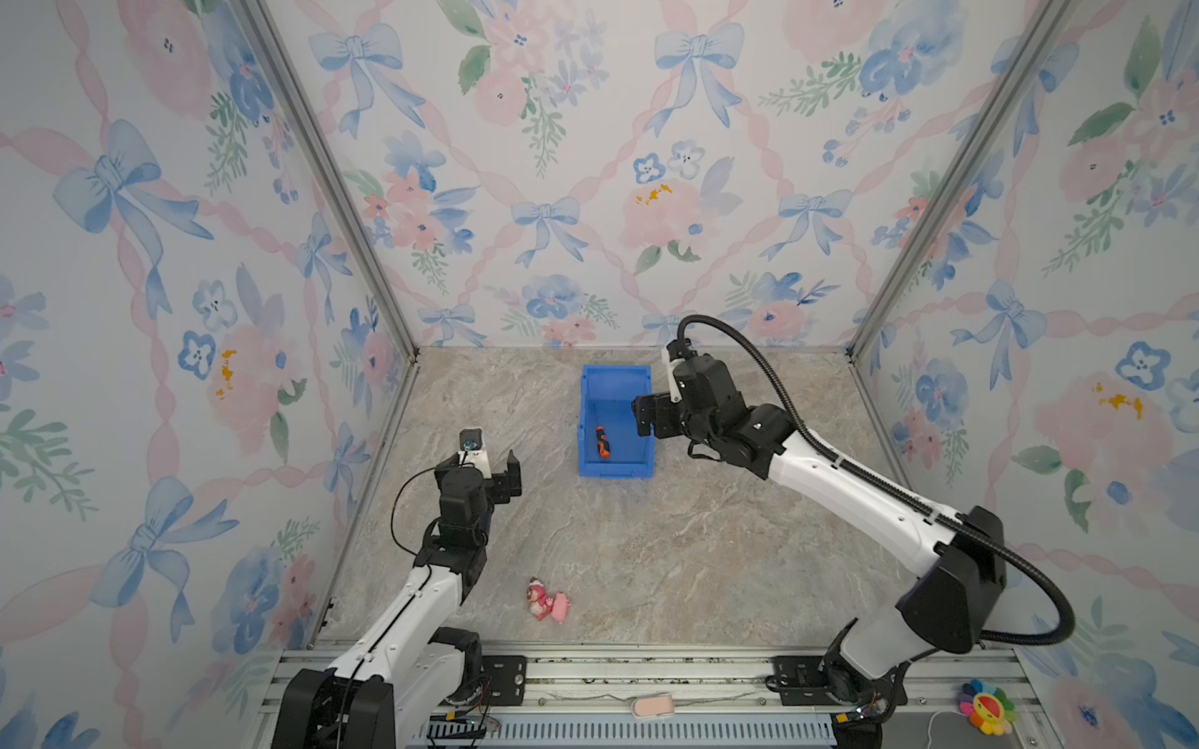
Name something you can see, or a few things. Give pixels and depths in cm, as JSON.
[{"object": "colourful flower toy", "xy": [990, 708], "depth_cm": 71.5}, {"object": "pink plush toy", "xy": [544, 607], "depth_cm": 79.9}, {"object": "pink eraser block", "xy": [646, 706], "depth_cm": 70.5}]
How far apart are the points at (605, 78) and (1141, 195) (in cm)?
76.6
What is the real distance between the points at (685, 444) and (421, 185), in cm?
76.6
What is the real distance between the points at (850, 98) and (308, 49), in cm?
90.2
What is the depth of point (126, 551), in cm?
51.4
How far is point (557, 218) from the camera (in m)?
0.983
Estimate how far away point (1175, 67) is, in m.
0.560
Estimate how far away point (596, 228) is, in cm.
100.1
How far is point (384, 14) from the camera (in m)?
0.718
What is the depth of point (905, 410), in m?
1.071
